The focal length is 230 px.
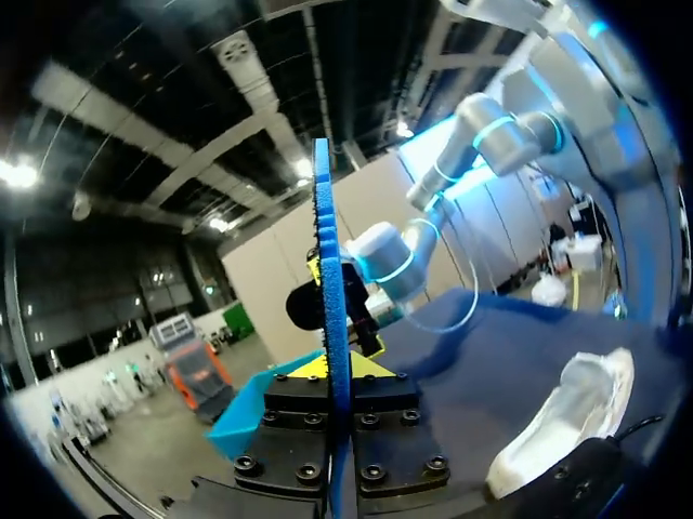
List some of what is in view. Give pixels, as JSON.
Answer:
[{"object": "shoe", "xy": [574, 415]}, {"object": "insole", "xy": [327, 325]}]

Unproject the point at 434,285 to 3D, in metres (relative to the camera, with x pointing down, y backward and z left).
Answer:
(0.209, -2.141, -0.890)

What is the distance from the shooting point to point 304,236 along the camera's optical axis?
8.067ft

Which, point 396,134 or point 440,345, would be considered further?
point 396,134

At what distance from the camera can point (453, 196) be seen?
1.757 m

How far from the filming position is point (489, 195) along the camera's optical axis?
208.4 cm

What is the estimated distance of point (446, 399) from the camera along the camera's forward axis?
0.394 meters

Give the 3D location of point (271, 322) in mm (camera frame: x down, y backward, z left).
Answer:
(695, -2589, 881)

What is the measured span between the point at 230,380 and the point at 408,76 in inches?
315.45

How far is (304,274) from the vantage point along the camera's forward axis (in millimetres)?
2520

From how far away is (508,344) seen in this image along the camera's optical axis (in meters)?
0.430

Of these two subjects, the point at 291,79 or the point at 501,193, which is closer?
the point at 501,193

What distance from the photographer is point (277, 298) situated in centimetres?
256.7

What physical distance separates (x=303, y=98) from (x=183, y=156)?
3336 mm

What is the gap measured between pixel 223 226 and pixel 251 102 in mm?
4678

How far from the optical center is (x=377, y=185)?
2160 mm

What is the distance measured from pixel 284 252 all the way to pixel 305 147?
16.859 ft
